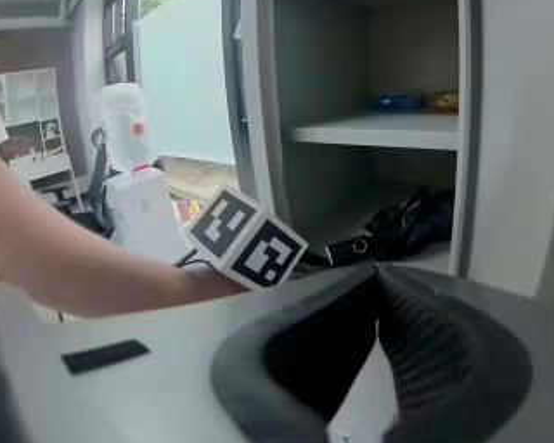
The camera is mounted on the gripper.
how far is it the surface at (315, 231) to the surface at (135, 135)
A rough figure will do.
approximately 1266 mm

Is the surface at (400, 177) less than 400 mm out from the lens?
no

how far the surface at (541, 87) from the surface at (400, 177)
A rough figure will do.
approximately 604 mm

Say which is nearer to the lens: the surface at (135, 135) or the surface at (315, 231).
the surface at (315, 231)

